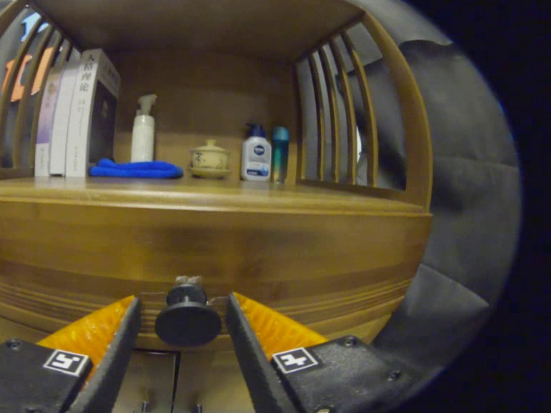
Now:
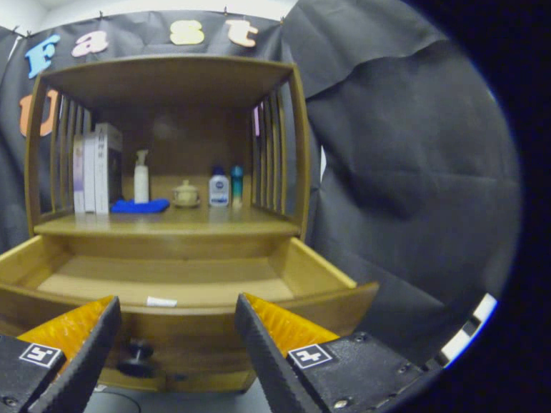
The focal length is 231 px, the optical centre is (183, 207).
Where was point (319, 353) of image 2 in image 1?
on the gripper
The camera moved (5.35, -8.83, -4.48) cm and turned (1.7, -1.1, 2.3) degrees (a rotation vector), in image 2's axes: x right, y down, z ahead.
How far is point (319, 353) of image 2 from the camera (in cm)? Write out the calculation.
Same point in image 1: it moves with the camera, so can't triangulate
Depth by eye: about 6.0 cm
